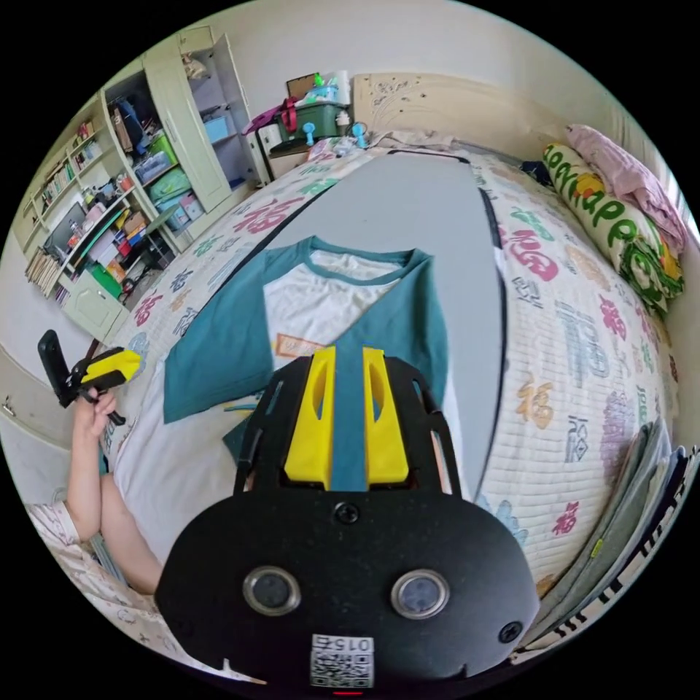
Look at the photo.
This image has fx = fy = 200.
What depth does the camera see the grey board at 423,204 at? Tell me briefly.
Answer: From where the picture was taken, the grey board at 423,204 is about 20.7 inches away.
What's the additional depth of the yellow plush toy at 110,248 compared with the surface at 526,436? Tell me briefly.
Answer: There isn't a yellow plush toy in this view.
